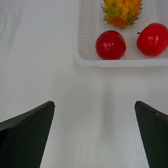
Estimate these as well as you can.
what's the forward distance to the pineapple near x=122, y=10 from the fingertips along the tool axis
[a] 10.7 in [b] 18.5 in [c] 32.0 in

[a] 10.7 in

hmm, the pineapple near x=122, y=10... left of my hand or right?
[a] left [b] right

[b] right

